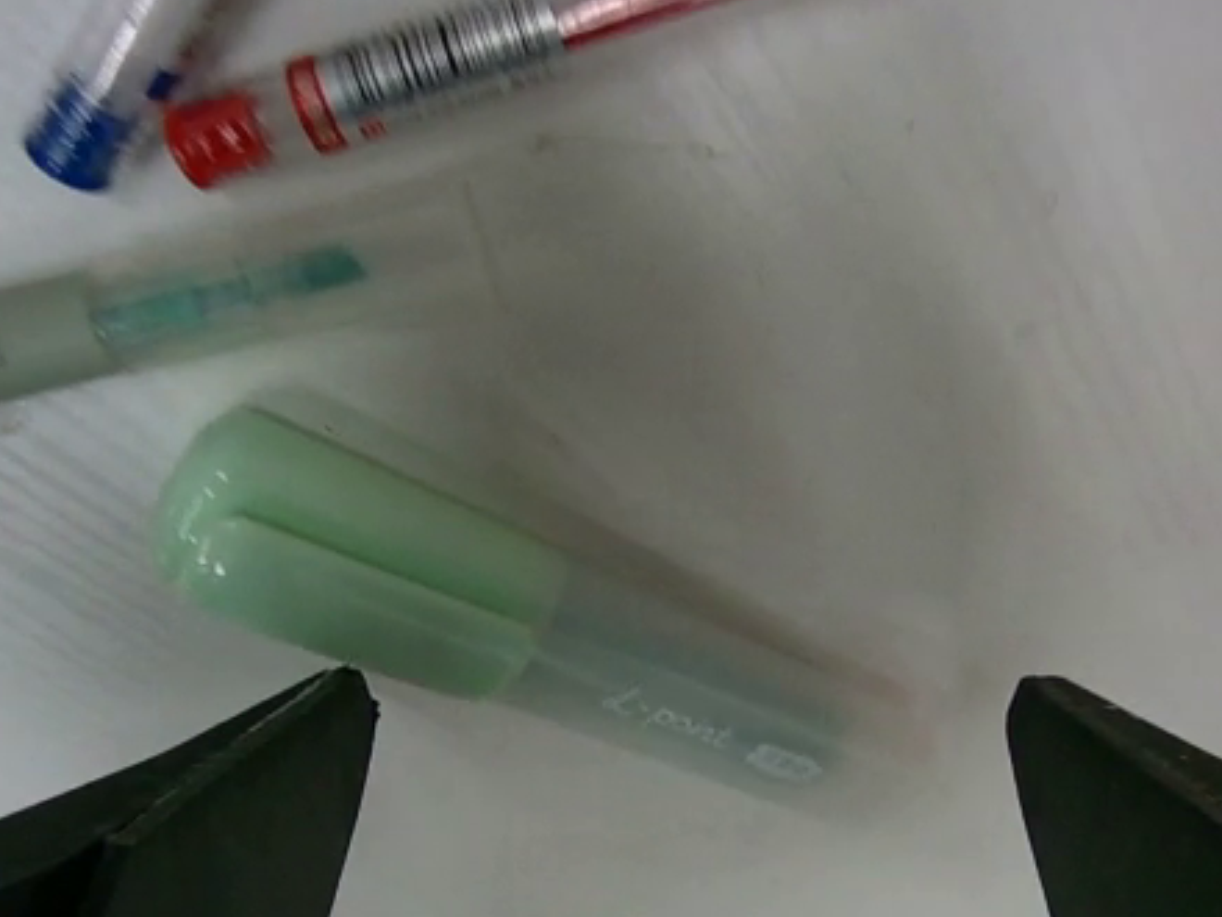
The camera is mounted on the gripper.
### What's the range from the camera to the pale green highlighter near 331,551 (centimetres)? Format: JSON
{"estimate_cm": 12.5}

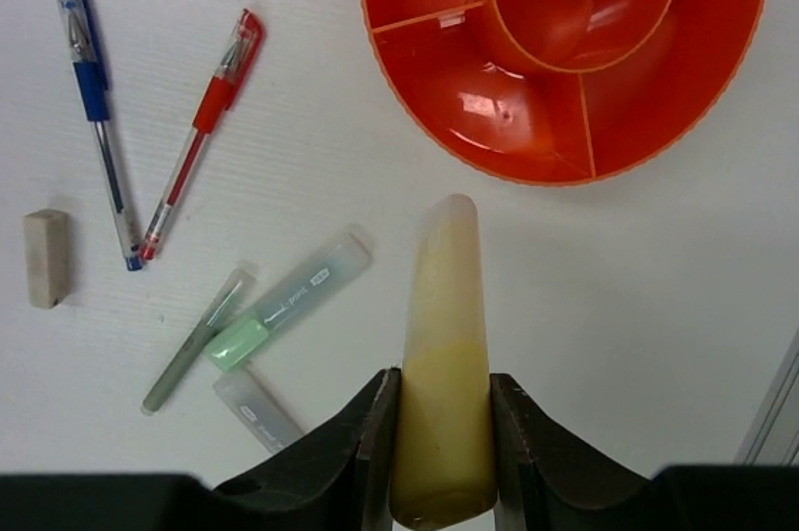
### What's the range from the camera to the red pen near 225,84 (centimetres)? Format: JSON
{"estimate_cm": 28.7}

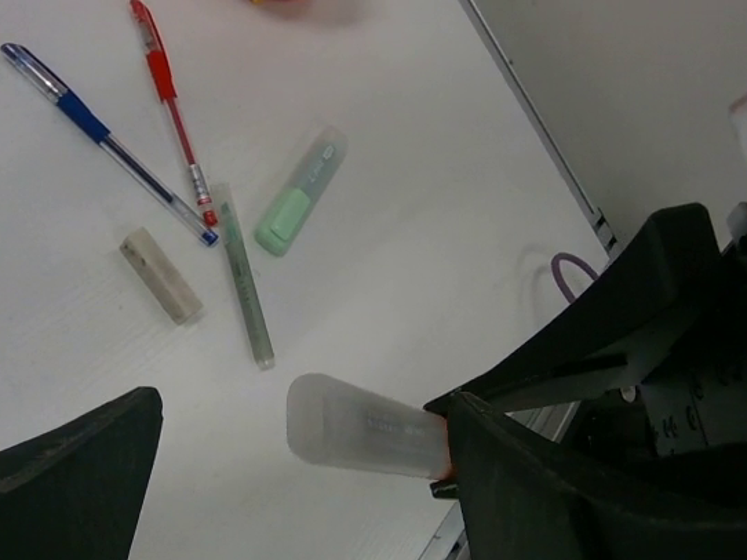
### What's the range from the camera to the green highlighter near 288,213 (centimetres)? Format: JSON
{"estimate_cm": 35.3}

